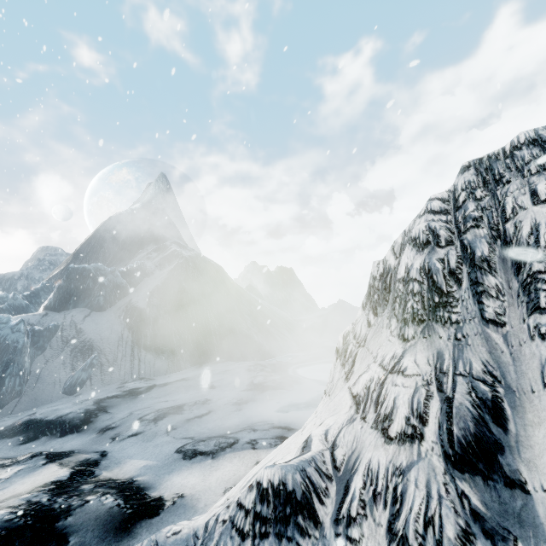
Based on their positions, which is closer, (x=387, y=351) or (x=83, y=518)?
(x=387, y=351)

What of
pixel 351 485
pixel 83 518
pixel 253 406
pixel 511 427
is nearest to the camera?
pixel 511 427

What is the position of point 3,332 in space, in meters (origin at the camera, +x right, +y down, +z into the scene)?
(-16.45, 3.62, 16.69)

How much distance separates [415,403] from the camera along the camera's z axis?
2.29m

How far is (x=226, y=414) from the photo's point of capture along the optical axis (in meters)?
9.00

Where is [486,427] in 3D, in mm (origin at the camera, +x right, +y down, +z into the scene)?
(1569, 1137, 2004)

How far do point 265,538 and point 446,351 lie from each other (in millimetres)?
2213

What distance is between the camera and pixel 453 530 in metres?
1.67

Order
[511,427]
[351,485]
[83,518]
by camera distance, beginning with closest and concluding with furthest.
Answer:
[511,427] → [351,485] → [83,518]

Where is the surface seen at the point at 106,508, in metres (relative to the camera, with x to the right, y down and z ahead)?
(-2.51, 3.55, 4.11)

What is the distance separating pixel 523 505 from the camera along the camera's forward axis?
1.70 meters

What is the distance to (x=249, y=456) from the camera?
5512 mm

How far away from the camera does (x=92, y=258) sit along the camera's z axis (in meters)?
38.3

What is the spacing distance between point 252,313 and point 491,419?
24.0 meters

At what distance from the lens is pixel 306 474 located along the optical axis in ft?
7.63

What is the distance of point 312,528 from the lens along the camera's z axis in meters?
2.08

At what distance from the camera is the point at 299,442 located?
3.03m

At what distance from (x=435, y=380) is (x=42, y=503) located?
5826 mm

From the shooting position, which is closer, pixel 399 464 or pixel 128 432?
pixel 399 464

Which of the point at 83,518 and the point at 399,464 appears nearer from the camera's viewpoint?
the point at 399,464

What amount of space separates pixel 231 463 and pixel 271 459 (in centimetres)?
310

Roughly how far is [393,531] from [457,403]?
1.01 metres

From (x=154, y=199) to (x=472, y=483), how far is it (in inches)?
2131
